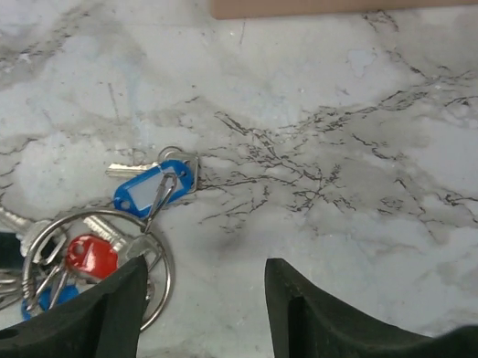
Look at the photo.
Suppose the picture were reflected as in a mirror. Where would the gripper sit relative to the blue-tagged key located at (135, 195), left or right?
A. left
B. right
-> A. left
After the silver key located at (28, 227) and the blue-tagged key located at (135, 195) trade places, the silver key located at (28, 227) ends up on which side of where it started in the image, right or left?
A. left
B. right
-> B. right
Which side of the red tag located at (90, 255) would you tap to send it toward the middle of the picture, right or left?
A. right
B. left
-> B. left
